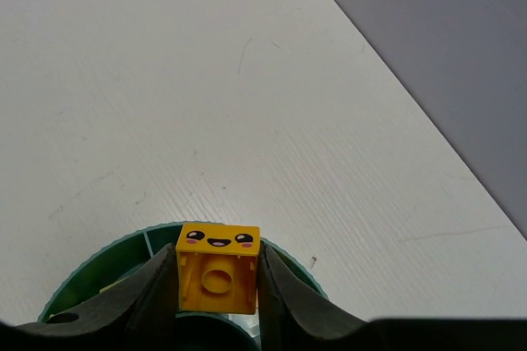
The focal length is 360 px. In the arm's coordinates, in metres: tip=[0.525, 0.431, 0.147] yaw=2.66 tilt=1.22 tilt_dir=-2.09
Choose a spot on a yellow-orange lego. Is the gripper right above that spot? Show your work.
Yellow-orange lego: pixel (216, 254)
Going straight down, the gripper lands at: (218, 253)
Gap right in the picture ≈ -0.001 m
Gap up in the picture ≈ -0.002 m
Picture right, in the arm's axes = (cos(yaw), sin(yaw)) = (cos(2.66), sin(2.66)) = (-0.886, 0.463)
Picture up, in the arm's axes = (-sin(yaw), cos(yaw)) = (-0.463, -0.886)
Move = gap right × picture right + gap up × picture up = -0.001 × (-0.886, 0.463) + (-0.002) × (-0.463, -0.886) = (0.002, 0.001) m
New position = tip + move = (0.525, 0.431) + (0.002, 0.001) = (0.527, 0.432) m
Length of the move = √(0.002² + 0.001²) = 0.002 m
Lined up (within 0.02 m)? 0.002 < 0.02, so yes
